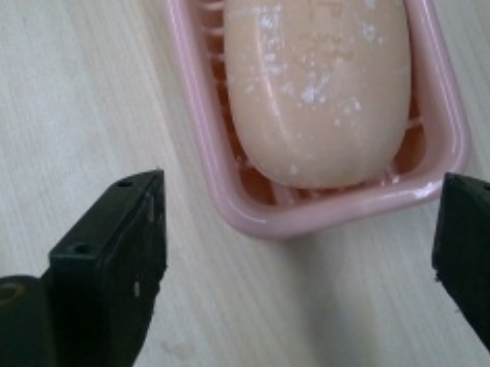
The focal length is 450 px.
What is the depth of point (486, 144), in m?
0.176
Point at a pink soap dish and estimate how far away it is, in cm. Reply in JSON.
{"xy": [270, 210], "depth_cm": 13.9}
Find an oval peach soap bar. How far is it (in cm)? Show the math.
Location: (316, 44)
Opposite edges: (225, 53), (407, 53)
Apparent size = 407 - 225 = 182 px
Real size ≈ 5.6 cm
Distance = focal length × real size / apparent size = 450 × 5.6 / 182 = 13.8 cm
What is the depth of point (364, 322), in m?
0.168
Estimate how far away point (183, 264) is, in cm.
17.0
